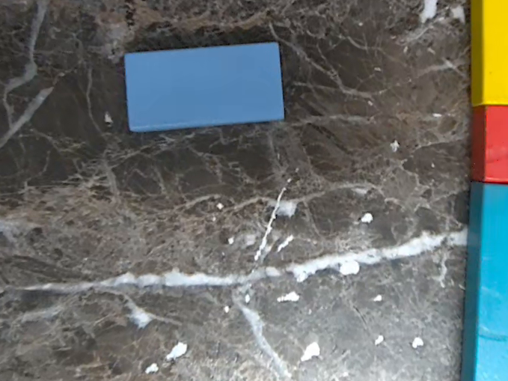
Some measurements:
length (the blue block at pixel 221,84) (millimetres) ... 60
